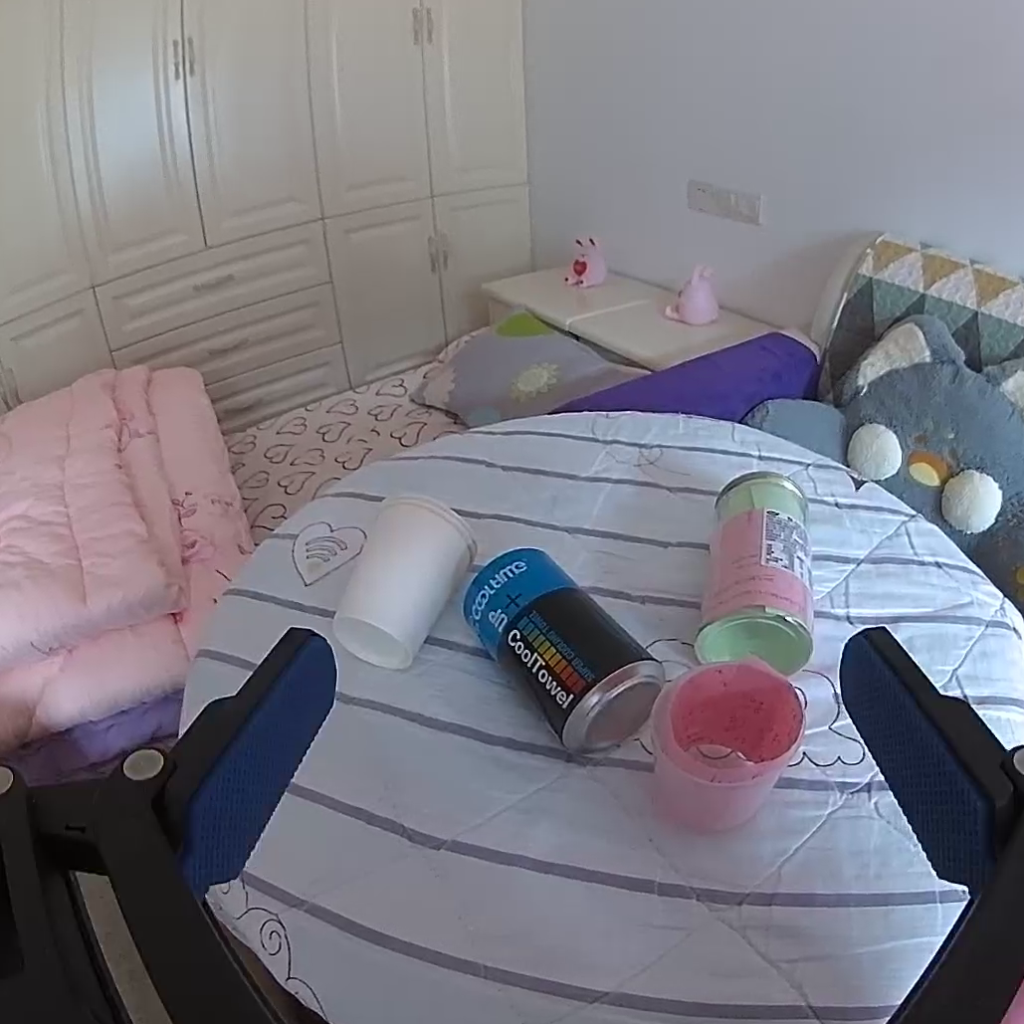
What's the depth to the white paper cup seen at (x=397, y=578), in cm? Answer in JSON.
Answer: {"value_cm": 34.5}
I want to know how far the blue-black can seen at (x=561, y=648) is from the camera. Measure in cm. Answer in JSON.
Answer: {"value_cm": 29.6}
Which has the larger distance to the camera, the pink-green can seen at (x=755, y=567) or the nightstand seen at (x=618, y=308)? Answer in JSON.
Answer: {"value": "nightstand"}
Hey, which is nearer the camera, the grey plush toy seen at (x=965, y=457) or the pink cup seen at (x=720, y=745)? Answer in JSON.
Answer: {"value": "pink cup"}
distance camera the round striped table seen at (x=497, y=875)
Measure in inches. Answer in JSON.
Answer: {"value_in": 9.3}
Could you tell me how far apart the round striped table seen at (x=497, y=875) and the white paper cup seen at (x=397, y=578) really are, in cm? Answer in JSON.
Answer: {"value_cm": 17.9}
